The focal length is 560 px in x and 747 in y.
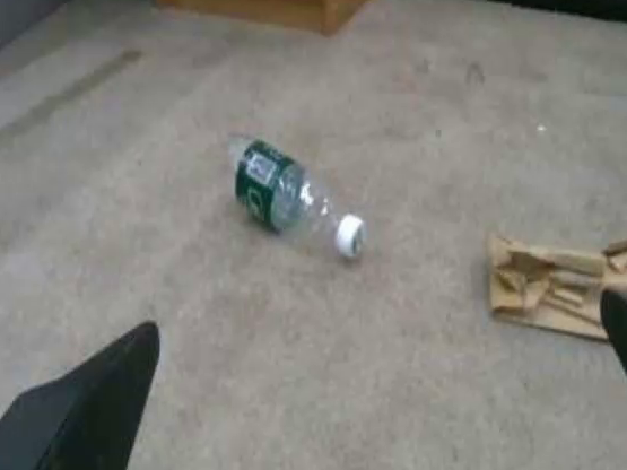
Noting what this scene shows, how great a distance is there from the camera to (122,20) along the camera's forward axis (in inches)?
44.71

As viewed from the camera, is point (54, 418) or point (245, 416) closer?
point (54, 418)

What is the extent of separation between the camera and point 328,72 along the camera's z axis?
958mm

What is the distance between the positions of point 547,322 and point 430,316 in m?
0.107

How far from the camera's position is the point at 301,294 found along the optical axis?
552mm

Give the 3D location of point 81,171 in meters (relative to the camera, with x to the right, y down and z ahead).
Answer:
(-0.292, -0.060, 0.721)

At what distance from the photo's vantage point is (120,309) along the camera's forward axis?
21.15 inches

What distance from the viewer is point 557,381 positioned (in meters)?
0.468

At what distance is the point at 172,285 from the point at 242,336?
3.78 inches

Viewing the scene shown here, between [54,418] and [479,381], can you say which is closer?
[54,418]

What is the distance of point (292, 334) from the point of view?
0.511 m

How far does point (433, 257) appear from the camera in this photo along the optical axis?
1.945 ft

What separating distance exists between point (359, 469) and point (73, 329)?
0.926ft

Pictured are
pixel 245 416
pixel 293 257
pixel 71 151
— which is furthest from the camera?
pixel 71 151

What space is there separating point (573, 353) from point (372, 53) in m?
0.634

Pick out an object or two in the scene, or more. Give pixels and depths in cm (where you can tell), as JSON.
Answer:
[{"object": "clear green-labelled bottle", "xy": [293, 193]}, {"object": "crumpled tan paper wrapper", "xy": [575, 285], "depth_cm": 50.1}]

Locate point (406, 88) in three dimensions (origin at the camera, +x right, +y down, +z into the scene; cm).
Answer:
(15.1, -17.8, 91.3)

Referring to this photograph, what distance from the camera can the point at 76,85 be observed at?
0.910 meters
